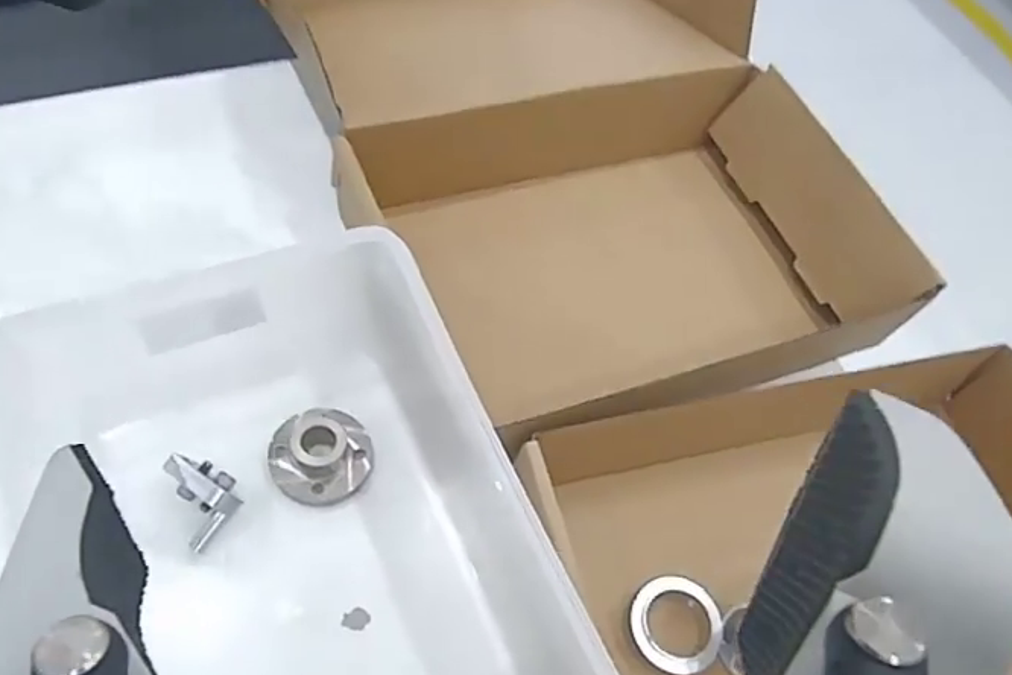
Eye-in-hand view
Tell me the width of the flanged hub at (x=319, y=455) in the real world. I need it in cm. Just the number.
5.4
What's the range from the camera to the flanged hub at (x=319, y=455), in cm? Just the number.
38.8
